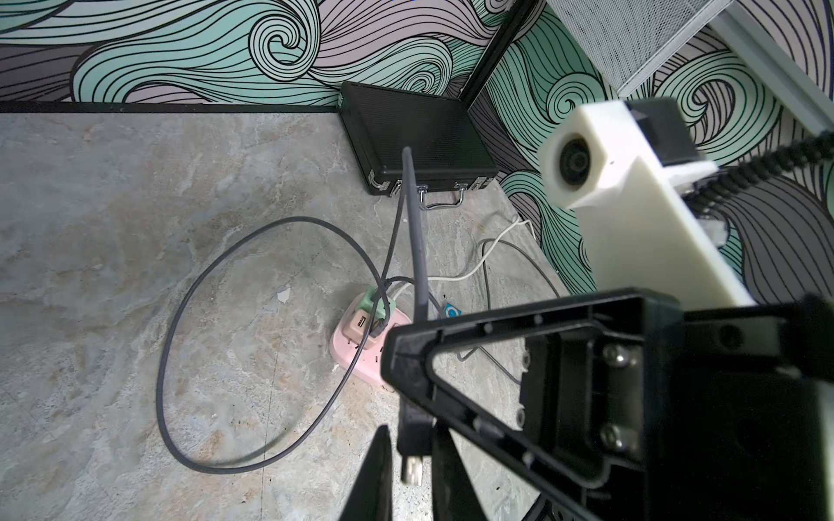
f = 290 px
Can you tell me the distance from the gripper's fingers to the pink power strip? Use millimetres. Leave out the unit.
288
